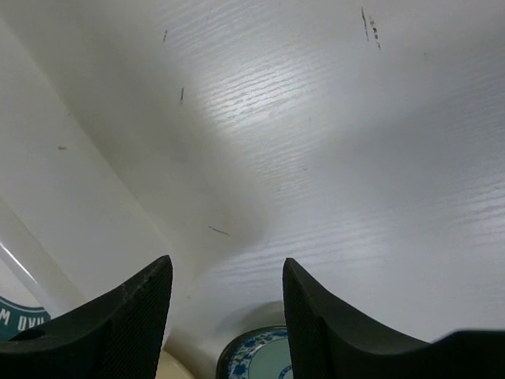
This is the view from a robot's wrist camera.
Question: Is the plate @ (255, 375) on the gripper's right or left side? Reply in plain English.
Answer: Going by the photo, right.

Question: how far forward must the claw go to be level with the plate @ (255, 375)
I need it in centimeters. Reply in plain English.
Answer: Still 2.3 cm.

